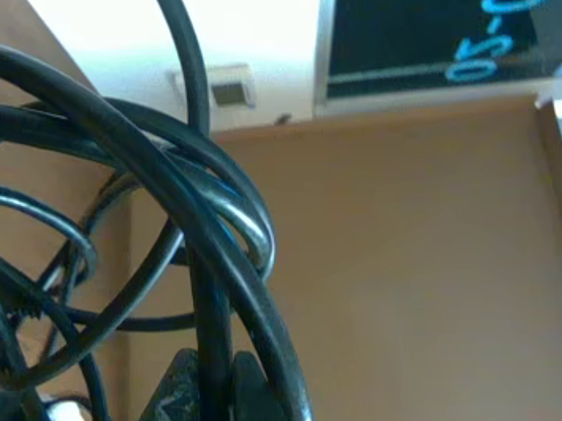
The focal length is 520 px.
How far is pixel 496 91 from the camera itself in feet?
3.277

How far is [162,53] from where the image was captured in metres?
0.753

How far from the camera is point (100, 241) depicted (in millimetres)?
807

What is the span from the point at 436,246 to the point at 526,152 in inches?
9.24

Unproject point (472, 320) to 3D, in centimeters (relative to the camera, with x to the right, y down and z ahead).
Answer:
(30.7, 17.8, 87.5)

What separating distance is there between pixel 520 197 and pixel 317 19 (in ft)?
1.582

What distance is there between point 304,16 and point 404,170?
0.379m

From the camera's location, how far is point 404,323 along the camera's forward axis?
0.883 meters

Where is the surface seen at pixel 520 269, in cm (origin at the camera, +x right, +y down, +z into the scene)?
(38.9, 9.7, 89.2)

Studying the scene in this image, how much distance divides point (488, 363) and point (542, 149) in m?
0.387

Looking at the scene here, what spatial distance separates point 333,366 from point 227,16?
572 millimetres

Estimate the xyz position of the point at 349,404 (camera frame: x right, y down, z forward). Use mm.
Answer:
(106, 309, 845)

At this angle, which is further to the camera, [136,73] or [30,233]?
[136,73]

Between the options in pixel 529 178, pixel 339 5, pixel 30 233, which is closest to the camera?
pixel 30 233

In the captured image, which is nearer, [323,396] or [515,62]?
[323,396]

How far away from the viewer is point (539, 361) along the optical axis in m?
0.844

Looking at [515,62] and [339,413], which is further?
[515,62]

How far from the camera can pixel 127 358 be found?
0.891 m

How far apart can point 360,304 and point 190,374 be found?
841mm

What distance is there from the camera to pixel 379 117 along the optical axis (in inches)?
39.73

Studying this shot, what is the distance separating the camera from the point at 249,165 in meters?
1.002

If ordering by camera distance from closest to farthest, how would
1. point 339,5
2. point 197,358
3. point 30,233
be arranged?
point 197,358
point 30,233
point 339,5

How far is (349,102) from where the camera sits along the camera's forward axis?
101.5 cm
